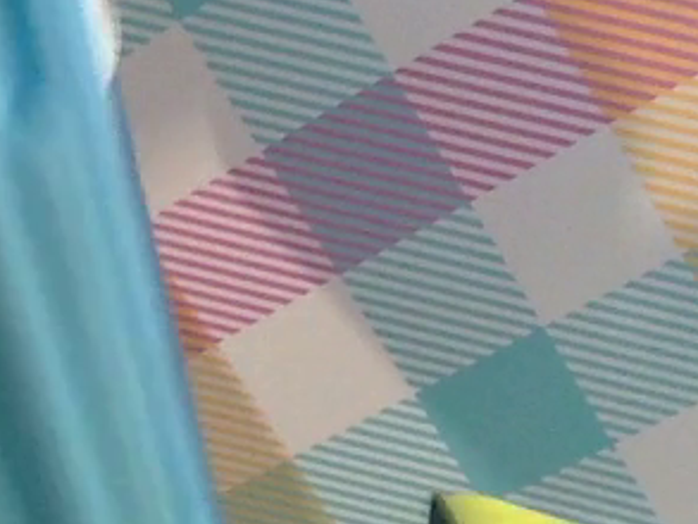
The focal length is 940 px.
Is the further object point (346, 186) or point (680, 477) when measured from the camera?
point (680, 477)

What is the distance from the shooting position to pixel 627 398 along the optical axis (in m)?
0.580

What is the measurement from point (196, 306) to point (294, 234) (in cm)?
7.5

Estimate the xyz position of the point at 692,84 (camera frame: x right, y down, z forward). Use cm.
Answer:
(18.7, -9.8, 52.4)

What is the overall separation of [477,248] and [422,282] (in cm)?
3.7

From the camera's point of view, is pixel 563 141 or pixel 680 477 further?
pixel 680 477

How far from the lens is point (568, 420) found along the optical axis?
0.585 metres

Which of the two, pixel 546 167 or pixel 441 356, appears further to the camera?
pixel 441 356

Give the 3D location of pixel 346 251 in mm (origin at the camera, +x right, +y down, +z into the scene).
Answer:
(-2, -7, 555)

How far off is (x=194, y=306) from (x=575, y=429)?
0.241m

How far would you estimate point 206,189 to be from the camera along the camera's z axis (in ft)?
1.788

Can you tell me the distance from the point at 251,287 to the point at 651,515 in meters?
0.283

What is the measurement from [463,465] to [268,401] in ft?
0.414

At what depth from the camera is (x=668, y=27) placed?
20.28 inches

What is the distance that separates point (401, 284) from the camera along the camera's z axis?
1.839 ft

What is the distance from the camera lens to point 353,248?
1.819 feet

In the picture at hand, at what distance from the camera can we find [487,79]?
0.524m

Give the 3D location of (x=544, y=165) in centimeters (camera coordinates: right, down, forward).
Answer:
(10.9, -5.5, 53.8)

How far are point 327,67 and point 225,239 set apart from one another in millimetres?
118

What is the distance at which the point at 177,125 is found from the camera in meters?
0.534

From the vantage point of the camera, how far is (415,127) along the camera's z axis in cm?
53.2
